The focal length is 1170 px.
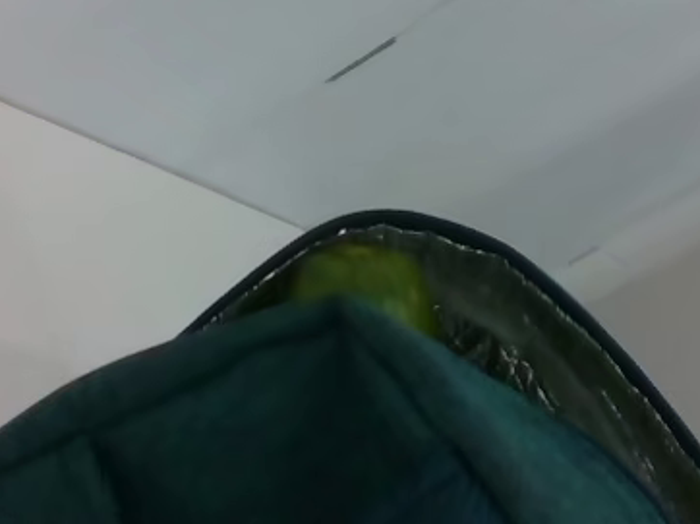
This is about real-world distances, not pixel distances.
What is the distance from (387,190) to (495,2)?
234mm

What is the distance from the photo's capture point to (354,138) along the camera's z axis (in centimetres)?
73.2

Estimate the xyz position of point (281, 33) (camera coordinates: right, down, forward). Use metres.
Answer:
(-0.033, -0.111, 0.571)

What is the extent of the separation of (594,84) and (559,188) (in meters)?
0.21

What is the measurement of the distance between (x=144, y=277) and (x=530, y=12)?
0.27 metres

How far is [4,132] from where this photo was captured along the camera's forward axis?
51.3cm

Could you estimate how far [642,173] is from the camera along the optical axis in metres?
1.07

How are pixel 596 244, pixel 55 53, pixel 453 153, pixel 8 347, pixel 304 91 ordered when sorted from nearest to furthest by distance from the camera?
pixel 8 347
pixel 55 53
pixel 304 91
pixel 453 153
pixel 596 244

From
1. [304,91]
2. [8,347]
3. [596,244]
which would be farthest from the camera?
[596,244]

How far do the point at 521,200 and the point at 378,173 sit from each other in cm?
22.5

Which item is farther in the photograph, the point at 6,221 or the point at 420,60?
the point at 420,60

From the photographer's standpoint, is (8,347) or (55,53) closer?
(8,347)

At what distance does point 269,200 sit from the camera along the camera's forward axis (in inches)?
30.42

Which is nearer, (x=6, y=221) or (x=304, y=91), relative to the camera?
(x=6, y=221)

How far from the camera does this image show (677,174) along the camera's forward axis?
1.13 meters

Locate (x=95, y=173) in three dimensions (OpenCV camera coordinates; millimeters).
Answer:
(-125, -44, 578)

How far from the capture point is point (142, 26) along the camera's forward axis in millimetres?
514

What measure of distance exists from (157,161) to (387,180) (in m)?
0.22

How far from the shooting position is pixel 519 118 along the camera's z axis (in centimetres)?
81.5

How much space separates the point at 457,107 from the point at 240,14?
0.799 feet

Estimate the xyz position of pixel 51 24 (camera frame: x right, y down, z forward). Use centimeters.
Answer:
(-12.3, -9.8, 48.3)

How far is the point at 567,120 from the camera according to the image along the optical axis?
2.812 ft

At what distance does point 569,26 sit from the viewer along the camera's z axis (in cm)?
70.5
